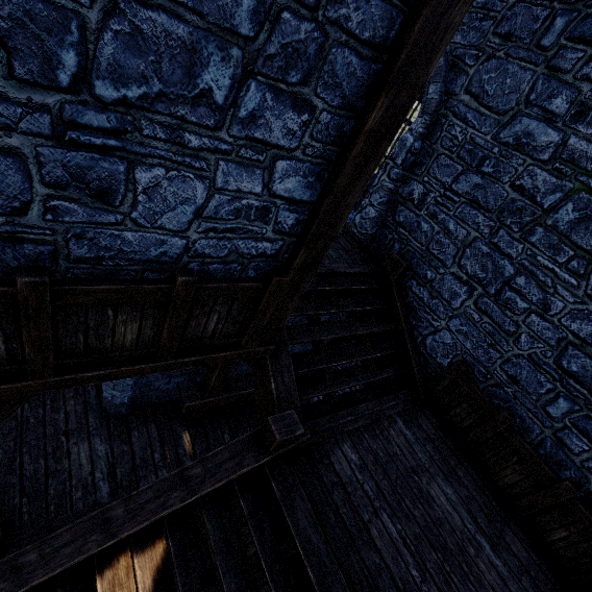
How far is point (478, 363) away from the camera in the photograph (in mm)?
5454

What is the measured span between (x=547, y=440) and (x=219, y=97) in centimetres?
578

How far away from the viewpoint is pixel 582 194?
4422 millimetres

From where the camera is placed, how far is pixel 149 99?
1.81 metres

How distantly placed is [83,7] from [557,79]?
5.58 meters

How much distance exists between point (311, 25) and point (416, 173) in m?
4.80

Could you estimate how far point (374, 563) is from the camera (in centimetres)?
370

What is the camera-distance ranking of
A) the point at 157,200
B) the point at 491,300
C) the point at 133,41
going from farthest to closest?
1. the point at 491,300
2. the point at 157,200
3. the point at 133,41

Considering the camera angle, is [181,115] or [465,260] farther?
[465,260]

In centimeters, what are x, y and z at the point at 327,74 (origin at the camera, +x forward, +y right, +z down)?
(219, 20, -143)

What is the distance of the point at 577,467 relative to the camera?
178 inches

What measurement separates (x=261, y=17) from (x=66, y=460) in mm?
6880

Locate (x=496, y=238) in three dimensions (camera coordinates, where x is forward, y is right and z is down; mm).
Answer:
(5207, 3014, -871)

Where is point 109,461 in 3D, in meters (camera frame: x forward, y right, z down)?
(5.82, -3.38, 2.99)

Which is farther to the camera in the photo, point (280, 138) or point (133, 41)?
point (280, 138)

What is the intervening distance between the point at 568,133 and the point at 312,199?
3.95 metres

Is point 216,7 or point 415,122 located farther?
point 415,122

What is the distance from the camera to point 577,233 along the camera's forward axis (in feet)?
14.6

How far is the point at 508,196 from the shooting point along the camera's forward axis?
507cm

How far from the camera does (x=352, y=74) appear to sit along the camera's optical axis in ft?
7.46

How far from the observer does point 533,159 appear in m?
4.82

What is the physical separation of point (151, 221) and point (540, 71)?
18.2ft

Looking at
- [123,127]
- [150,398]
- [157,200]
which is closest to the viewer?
[123,127]
